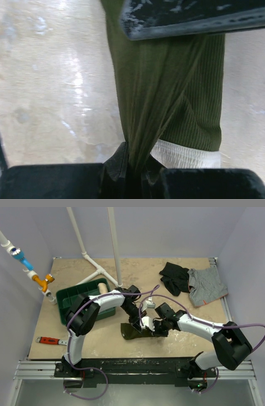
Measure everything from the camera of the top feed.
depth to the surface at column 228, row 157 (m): 0.161
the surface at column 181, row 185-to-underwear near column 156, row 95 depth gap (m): 0.063
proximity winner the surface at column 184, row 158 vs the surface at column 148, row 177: surface at column 148, row 177
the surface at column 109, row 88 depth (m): 0.147
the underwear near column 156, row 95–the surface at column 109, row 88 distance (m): 0.060
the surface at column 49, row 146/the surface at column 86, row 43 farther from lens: surface at column 49, row 146
